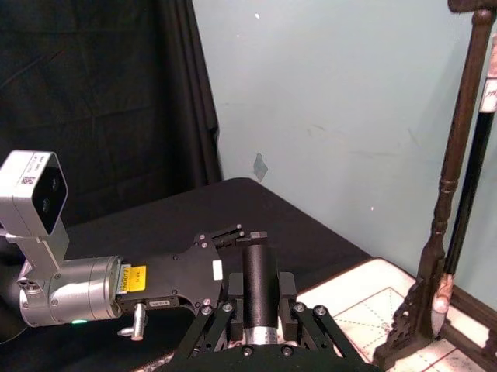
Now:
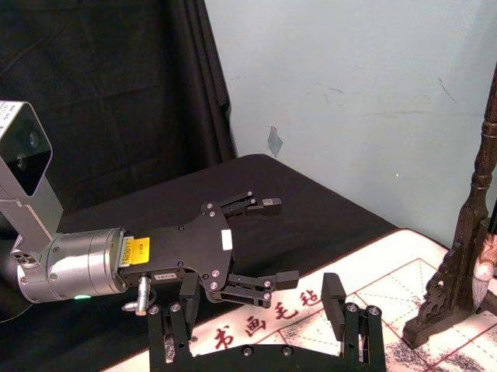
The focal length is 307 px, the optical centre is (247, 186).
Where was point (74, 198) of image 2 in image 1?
hidden
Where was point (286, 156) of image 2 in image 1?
[270, 182]
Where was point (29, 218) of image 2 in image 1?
[42, 251]
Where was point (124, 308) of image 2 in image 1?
[120, 333]
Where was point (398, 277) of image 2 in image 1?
[370, 305]
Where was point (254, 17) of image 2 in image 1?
[245, 52]
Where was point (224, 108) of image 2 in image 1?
[213, 132]
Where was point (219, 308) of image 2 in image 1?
hidden
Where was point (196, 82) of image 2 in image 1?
[186, 106]
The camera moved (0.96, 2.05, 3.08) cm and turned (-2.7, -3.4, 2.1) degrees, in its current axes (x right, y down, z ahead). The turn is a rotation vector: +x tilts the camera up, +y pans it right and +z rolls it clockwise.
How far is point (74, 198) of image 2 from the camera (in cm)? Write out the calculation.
In image 1: hidden, so can't triangulate
Depth by eye ≈ 76.8 cm
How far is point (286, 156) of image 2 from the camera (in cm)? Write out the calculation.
In image 1: (270, 182)
Lens distortion: small
Without the rotation = (270, 182) rotated by (2.7, 3.4, -2.1) degrees = (288, 166)
Parallax in y = 166 - 156 = 10 px
Pixels from centre = 166 - 186 = -20 px
Depth = (focal length * move down - pixels from centre * move ahead) / parallax = (307 * 2.05 - (-20) * 3.08) / 10 = (629.35 - (-61.6)) / 10 = 690.95 / 10 = 69.1 cm
